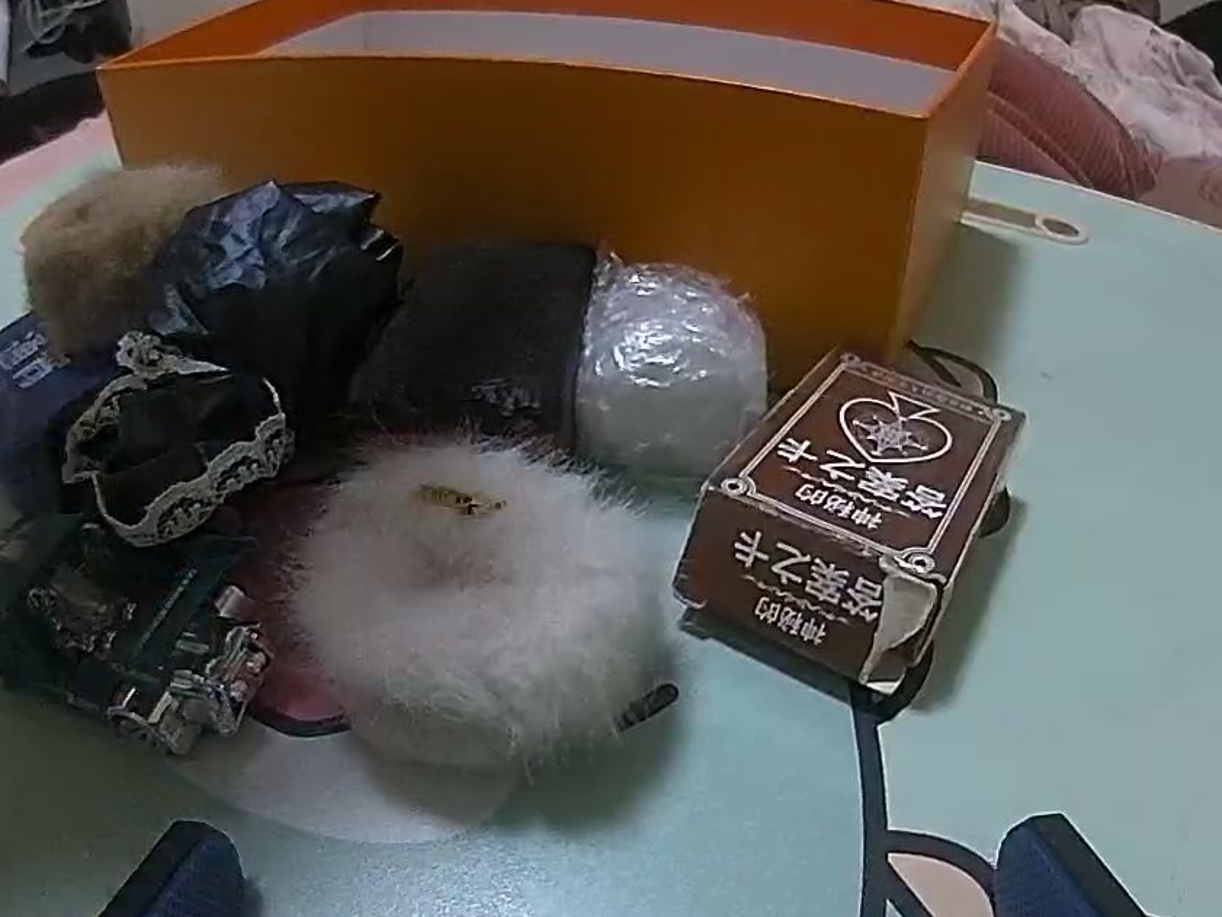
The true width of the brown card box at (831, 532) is 3.9 cm.
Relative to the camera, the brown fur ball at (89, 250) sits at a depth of 15.9 cm.
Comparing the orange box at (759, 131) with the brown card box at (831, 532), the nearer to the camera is the brown card box.
